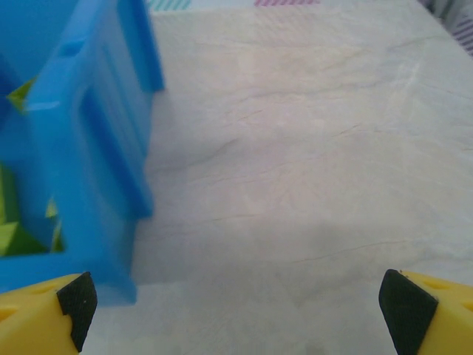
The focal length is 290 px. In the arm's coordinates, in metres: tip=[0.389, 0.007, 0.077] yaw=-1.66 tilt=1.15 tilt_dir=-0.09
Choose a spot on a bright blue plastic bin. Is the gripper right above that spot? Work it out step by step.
Bright blue plastic bin: at (76, 151)
Going straight down, the gripper lands at: (240, 335)
Error right in the image ≈ -0.050 m
Error up in the image ≈ 0.035 m
Image right, in the arm's axes = (cos(yaw), sin(yaw)) = (cos(-1.66), sin(-1.66)) = (-0.089, -0.996)
Image up, in the arm's axes = (-sin(yaw), cos(yaw)) = (0.996, -0.089)
Move = error right × image right + error up × image up = -0.050 × (-0.089, -0.996) + 0.035 × (0.996, -0.089) = (0.039, 0.047) m
Target = tip + move = (0.389, 0.007) + (0.039, 0.047) = (0.428, 0.054) m
Length of the move = √(0.039² + 0.047²) = 0.061 m
Lined up (within 0.02 m)? 0.061 ≥ 0.02, so no
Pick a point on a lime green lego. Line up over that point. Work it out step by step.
Lime green lego: at (17, 242)
Going straight down, the gripper lands at: (240, 335)
Error right in the image ≈ -0.114 m
Error up in the image ≈ 0.039 m
Image right, in the arm's axes = (cos(yaw), sin(yaw)) = (cos(-1.66), sin(-1.66)) = (-0.089, -0.996)
Image up, in the arm's axes = (-sin(yaw), cos(yaw)) = (0.996, -0.089)
Move = error right × image right + error up × image up = -0.114 × (-0.089, -0.996) + 0.039 × (0.996, -0.089) = (0.049, 0.110) m
Target = tip + move = (0.389, 0.007) + (0.049, 0.110) = (0.438, 0.117) m
Length of the move = √(0.049² + 0.110²) = 0.120 m
Already lined up (within 0.02 m)? 0.120 ≥ 0.02, so no
